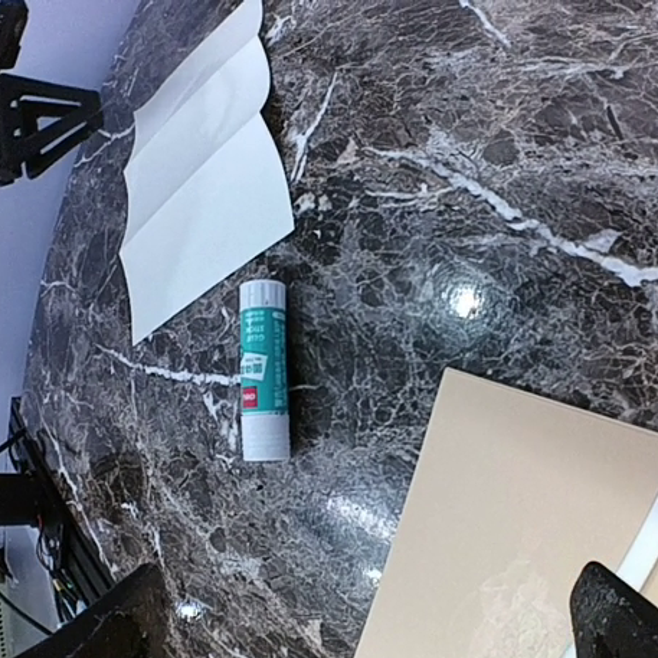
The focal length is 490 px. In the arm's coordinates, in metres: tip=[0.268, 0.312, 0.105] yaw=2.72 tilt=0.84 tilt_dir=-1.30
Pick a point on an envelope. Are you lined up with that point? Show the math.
Envelope: at (533, 488)
Going straight down, the gripper lands at: (517, 522)
Gap right in the picture ≈ 0.006 m
Gap up in the picture ≈ 0.013 m
Picture right, in the arm's axes = (cos(yaw), sin(yaw)) = (cos(2.72), sin(2.72)) = (-0.912, 0.409)
Picture up, in the arm's axes = (-sin(yaw), cos(yaw)) = (-0.409, -0.912)
Move = gap right · picture right + gap up · picture up = 0.006 · (-0.912, 0.409) + 0.013 · (-0.409, -0.912) = (-0.011, -0.009) m
New position = tip + move = (0.268, 0.312) + (-0.011, -0.009) = (0.257, 0.303) m
Distance to move = √((-0.011)² + (-0.009)²) = 0.014 m
Lined up (within 0.02 m)? 0.014 < 0.02, so yes
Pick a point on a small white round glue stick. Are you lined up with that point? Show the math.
Small white round glue stick: at (264, 382)
Going straight down, the gripper lands at: (517, 522)
Gap right in the picture ≈ -0.116 m
Gap up in the picture ≈ 0.058 m
Picture right, in the arm's axes = (cos(yaw), sin(yaw)) = (cos(2.72), sin(2.72)) = (-0.912, 0.409)
Picture up, in the arm's axes = (-sin(yaw), cos(yaw)) = (-0.409, -0.912)
Move = gap right · picture right + gap up · picture up = -0.116 · (-0.912, 0.409) + 0.058 · (-0.409, -0.912) = (0.082, -0.100) m
New position = tip + move = (0.268, 0.312) + (0.082, -0.100) = (0.350, 0.212) m
Distance to move = √(0.082² + (-0.100)²) = 0.129 m
Lined up (within 0.02 m)? 0.129 ≥ 0.02, so no
